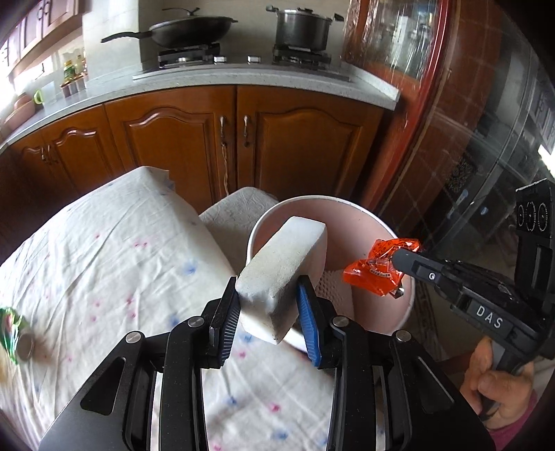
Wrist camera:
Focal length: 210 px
Input: Depth reading at the gas hob at x=242, y=62?
(A) 52 centimetres
(B) 88 centimetres
(C) 150 centimetres
(D) 255 centimetres
Output: (A)
Input: Note to self: check how much farther the pale speckled countertop at x=242, y=81 is from the camera than the flower-print cloth at x=103, y=271.
(A) 18 centimetres
(B) 12 centimetres
(C) 36 centimetres
(D) 25 centimetres
Output: (D)
Input: What's the camera depth reading for the surface at x=278, y=191?
(A) 119 centimetres
(B) 79 centimetres
Output: (B)
Input: Depth of the surface at x=353, y=167 from the viewer?
(A) 48 centimetres
(B) 69 centimetres
Output: (B)
Input: the surface at x=375, y=98 further from lens than the surface at x=179, y=270
(A) No
(B) Yes
Output: (B)
